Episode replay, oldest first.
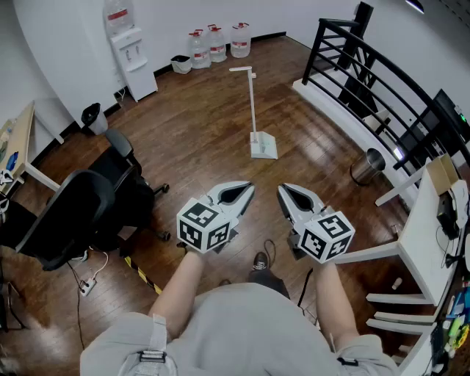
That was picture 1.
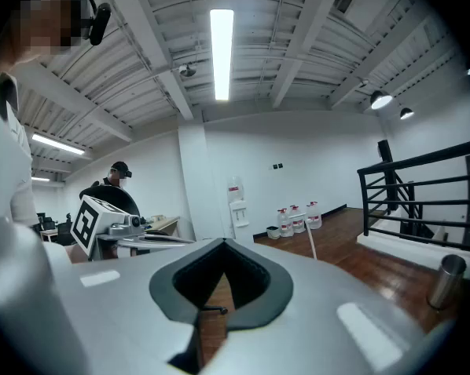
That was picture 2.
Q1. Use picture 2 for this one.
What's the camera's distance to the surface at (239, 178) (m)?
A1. 2.19 metres

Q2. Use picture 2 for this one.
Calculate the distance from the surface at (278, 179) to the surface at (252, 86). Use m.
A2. 2.00 metres

